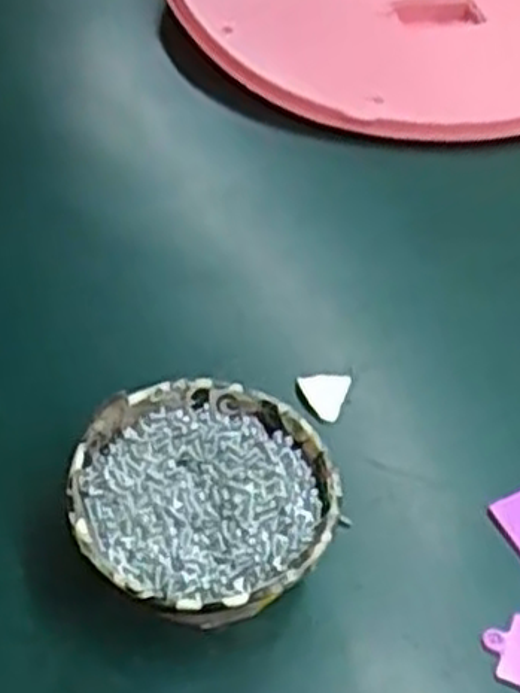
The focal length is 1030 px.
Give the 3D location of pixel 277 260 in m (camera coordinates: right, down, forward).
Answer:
(0.009, -0.047, 0.582)

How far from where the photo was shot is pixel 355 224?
611 millimetres

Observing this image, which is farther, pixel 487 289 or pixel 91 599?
pixel 487 289

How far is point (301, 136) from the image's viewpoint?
65.7 cm

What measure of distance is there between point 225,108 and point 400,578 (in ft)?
1.087

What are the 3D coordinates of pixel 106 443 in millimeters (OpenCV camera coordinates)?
(-69, 43, 454)

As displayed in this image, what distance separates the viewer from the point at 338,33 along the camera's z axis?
69.4 cm

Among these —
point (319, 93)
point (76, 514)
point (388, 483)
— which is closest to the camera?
point (76, 514)

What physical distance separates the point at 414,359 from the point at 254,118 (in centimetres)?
20.4

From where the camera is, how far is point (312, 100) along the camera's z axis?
650 mm

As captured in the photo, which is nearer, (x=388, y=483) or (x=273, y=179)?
(x=388, y=483)

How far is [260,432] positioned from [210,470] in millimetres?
29

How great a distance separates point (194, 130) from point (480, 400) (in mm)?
245

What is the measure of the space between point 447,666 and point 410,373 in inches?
6.58

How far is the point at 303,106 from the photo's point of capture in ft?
2.141

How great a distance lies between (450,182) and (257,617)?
0.320 m

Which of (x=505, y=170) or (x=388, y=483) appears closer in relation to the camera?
(x=388, y=483)

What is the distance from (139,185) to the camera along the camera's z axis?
61.1cm

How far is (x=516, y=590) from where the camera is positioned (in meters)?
0.462

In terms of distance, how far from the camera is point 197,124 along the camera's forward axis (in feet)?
2.127

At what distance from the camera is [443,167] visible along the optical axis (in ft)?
2.158

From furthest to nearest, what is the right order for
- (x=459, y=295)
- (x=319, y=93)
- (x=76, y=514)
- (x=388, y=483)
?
(x=319, y=93), (x=459, y=295), (x=388, y=483), (x=76, y=514)

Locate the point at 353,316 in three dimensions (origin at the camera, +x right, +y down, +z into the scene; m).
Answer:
(0.050, -0.015, 0.566)
